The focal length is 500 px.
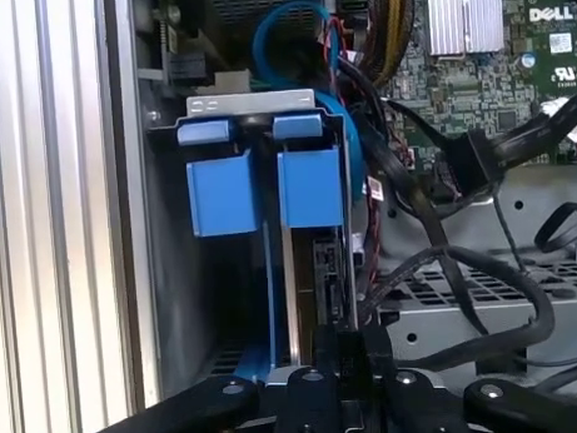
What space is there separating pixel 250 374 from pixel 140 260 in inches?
3.26

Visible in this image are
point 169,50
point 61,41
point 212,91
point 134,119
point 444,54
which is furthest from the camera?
point 61,41

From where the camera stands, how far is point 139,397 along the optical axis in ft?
0.554

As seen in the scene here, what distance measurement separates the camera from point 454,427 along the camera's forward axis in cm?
9.1

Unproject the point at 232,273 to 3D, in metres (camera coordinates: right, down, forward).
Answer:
(-0.032, 0.032, 0.285)

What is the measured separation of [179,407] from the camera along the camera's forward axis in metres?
0.104

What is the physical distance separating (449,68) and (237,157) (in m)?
0.180

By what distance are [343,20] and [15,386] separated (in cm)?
32.6

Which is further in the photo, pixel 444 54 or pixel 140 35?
pixel 444 54

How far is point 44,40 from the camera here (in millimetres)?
332

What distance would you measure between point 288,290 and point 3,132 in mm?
263

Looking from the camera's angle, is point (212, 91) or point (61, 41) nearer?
point (212, 91)

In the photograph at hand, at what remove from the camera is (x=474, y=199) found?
0.309 meters

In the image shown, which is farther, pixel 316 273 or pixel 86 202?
pixel 86 202

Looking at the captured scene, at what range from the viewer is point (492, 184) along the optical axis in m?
0.300

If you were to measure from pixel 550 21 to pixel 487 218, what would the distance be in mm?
126

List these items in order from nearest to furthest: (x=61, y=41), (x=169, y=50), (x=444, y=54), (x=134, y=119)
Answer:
(x=134, y=119), (x=169, y=50), (x=444, y=54), (x=61, y=41)

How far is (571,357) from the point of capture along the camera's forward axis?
222 millimetres

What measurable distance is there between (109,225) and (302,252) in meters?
0.203

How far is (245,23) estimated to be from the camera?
24.0 centimetres

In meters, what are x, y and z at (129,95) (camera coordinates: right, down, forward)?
(-0.051, -0.039, 0.160)

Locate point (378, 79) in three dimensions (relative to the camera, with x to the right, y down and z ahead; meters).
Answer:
(0.044, -0.067, 0.236)

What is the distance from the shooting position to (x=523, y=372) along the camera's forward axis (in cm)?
21.8
